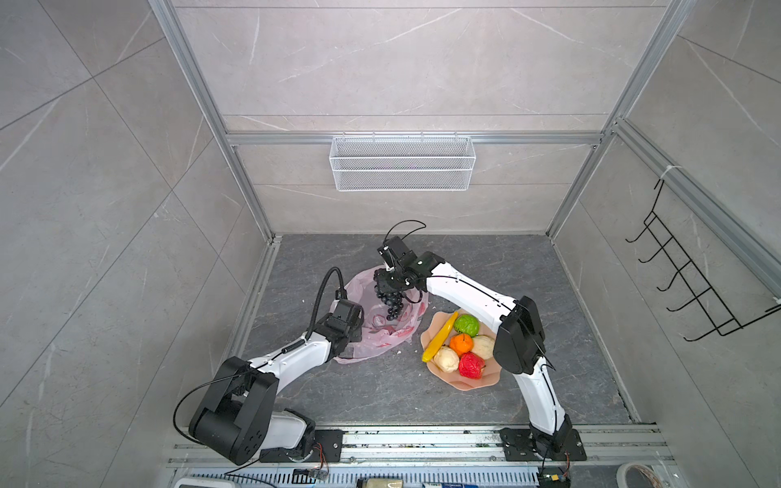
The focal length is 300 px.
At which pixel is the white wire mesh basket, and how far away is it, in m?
(374, 155), 0.938 m
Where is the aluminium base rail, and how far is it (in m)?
(636, 456), 0.750 m
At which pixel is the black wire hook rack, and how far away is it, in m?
(723, 321), 0.594 m
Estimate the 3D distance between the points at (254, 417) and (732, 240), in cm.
90.9
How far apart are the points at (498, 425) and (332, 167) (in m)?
0.864
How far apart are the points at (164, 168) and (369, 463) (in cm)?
87.2
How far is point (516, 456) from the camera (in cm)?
73.2
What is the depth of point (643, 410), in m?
0.824
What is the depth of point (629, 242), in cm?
83.9
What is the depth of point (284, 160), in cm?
101.7
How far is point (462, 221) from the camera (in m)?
1.222
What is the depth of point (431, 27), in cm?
72.5
